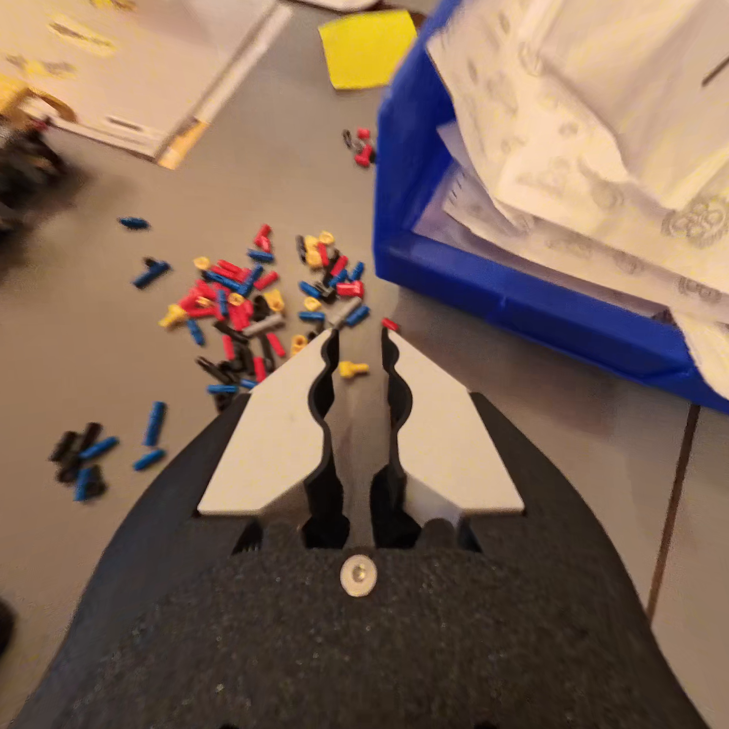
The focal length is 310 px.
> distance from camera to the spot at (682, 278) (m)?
Around 0.134 m.
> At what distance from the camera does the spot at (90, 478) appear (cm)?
About 15.8 cm.
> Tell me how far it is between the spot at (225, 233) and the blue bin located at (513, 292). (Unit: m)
It comes to 0.181 m.
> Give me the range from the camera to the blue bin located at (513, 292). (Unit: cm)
Looks like 13.3 cm.
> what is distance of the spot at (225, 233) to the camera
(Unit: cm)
Roughly 20.4 cm from the viewpoint.
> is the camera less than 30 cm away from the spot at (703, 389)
yes
